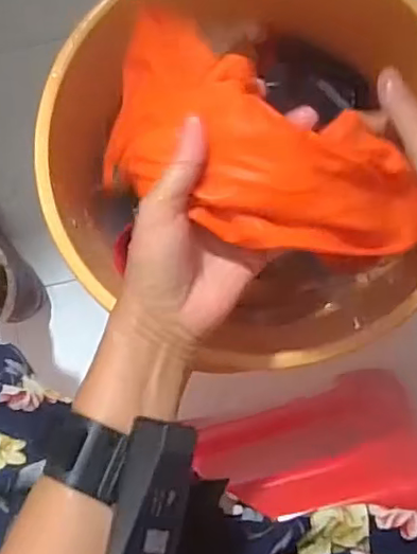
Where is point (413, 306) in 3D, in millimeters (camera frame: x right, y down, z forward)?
(140, 19, 464)

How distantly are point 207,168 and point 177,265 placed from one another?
56 millimetres

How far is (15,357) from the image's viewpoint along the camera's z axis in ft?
1.61

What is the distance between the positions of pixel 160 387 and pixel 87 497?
0.07 m

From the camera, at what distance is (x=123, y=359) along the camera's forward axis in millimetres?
354

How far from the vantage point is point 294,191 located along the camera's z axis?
352 mm

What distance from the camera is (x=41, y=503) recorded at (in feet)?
1.08

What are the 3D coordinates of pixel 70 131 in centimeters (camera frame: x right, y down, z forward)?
(-10.8, -11.3, 48.1)

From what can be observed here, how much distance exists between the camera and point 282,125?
34.5 centimetres

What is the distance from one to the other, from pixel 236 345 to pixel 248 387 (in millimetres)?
206

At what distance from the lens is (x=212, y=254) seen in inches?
15.15

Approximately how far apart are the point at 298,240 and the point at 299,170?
0.04 metres

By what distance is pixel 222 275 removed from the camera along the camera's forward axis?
381mm

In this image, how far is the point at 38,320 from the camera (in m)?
0.78

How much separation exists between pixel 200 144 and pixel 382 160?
11.2 centimetres

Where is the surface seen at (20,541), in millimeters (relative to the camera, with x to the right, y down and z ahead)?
(-97, 135, 325)

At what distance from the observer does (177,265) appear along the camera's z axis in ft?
1.17
